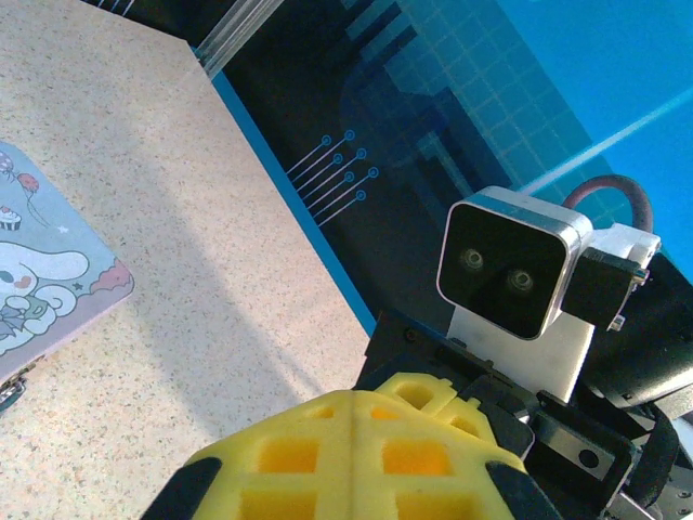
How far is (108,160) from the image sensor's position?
435 millimetres

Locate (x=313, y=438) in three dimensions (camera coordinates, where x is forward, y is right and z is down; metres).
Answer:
(0.070, -0.006, 0.030)

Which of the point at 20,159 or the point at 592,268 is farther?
the point at 20,159

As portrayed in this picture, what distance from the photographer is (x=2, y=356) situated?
21.1 centimetres

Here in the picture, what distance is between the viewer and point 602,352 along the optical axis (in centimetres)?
19.4

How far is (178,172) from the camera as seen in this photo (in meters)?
0.511

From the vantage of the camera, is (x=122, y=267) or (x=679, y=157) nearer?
(x=122, y=267)

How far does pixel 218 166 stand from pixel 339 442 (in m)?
0.571

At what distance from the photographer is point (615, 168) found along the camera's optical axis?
557 millimetres

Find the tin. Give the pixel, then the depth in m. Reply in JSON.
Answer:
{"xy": [42, 281], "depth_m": 0.246}

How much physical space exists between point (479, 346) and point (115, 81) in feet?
1.765

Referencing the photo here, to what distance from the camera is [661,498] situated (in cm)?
22.1

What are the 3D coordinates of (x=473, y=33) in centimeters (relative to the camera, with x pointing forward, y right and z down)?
(59.9, 18.2, -32.4)

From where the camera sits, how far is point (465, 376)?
6.24 inches

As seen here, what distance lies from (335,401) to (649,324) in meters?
0.169

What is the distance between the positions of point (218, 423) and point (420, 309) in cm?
40.4

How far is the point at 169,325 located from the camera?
0.389 meters

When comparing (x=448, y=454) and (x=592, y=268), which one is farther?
(x=592, y=268)
